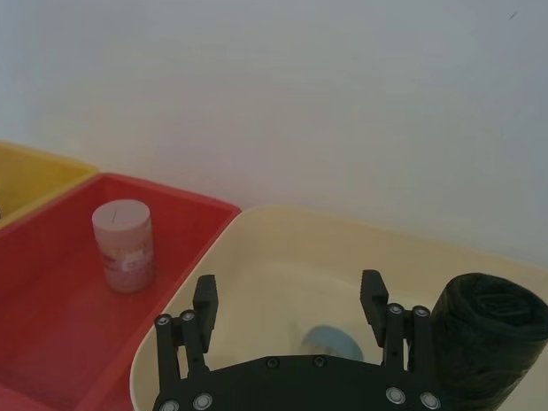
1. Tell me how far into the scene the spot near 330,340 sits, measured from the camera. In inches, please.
~12.6 inches
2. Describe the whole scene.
A black gripper with two open fingers is over a cream bin that has a pale blue round item and a dark rolled-up item in it or by it. To the left are a red bin with a pink cylindrical item inside and part of a yellow bin. A plain, pale wall fills the background.
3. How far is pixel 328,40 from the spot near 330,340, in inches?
~11.3 inches
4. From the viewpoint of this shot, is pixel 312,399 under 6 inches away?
Yes
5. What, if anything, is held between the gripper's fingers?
Nothing appears to be held, as the gripper's fingers are open and apart.
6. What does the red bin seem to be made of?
The red bin seems to be made of plastic.
